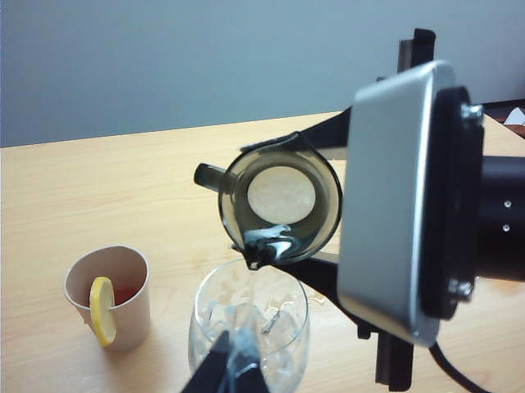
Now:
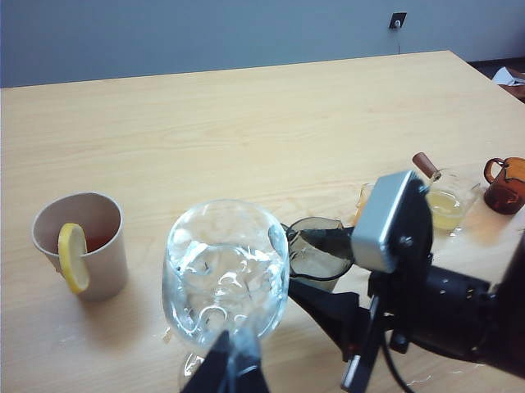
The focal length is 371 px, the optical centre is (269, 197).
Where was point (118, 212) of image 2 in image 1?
[144, 264]
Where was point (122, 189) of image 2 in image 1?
[147, 239]
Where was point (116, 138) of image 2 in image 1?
[142, 190]
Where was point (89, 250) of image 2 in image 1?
[116, 302]
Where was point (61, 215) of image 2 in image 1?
[92, 268]
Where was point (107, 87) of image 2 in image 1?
[134, 141]
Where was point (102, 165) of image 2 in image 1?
[128, 216]
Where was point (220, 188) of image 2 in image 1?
hidden
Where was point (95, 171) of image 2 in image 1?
[122, 222]
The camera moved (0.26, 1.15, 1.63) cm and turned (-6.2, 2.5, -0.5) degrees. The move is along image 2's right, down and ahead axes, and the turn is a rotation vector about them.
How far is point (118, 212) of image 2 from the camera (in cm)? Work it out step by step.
Match in image 1: (144, 264)
Lens distortion: small
Corrected for the turn = (144, 264) rotated by (6.2, -2.5, 0.5) degrees = (127, 223)
Parallax in y = 223 - 212 = 11 px
Pixels from centre = 223 - 197 = 26 px
Depth = (focal length * move down - pixels from centre * move ahead) / parallax = (371 * 1.15 - 26 * 1.63) / 11 = (426.65 - 42.38) / 11 = 384.27 / 11 = 34.9 cm
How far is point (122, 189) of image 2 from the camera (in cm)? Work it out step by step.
Match in image 1: (147, 239)
Lens distortion: small
Corrected for the turn = (147, 239) rotated by (6.2, -2.5, 0.5) degrees = (129, 198)
Parallax in y = 198 - 189 = 9 px, too small to triangulate
Estimated depth: about 48.5 cm
